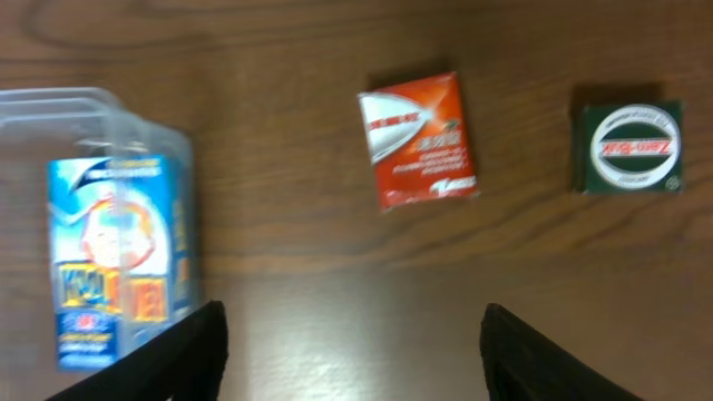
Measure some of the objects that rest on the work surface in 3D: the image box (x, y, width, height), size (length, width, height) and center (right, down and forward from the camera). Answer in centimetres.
1. dark green box: [573, 102, 111, 92]; [6.5, 5.9, 2.7]; [18.8, -3.6, 25.8] cm

